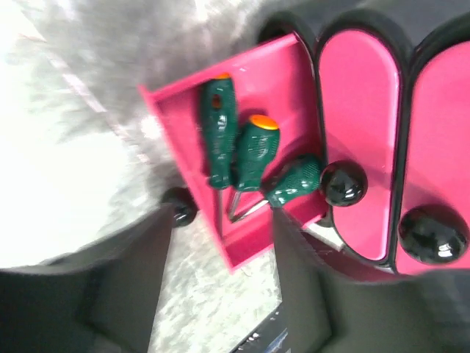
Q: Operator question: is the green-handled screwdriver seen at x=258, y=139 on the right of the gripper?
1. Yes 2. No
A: 1
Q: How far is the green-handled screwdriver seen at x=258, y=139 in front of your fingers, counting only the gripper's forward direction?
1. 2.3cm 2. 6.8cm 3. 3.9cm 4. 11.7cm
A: 2
